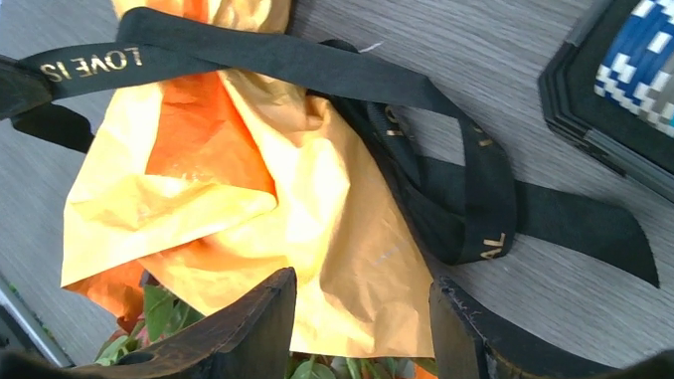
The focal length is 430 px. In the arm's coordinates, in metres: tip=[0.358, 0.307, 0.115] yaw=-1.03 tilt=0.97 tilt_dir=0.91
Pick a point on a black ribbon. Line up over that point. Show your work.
Black ribbon: at (467, 206)
Spot straight below the gripper: (443, 262)
Gap right in the picture ~ 0.015 m
Gap up in the picture ~ 0.029 m
Picture right, in the arm's axes = (cos(yaw), sin(yaw)) = (cos(-1.03), sin(-1.03)) = (0.515, -0.857)
Picture up, in the arm's axes = (-sin(yaw), cos(yaw)) = (0.857, 0.515)
Move = gap right * picture right + gap up * picture up = 0.015 * (0.515, -0.857) + 0.029 * (0.857, 0.515) = (0.033, 0.002) m
Goal = tip + move = (0.358, 0.307) + (0.033, 0.002) = (0.391, 0.309) m
Distance to move = sqrt(0.033**2 + 0.002**2) = 0.033 m
Lined up before the move (within 0.02 m)? 0.033 >= 0.02, so no
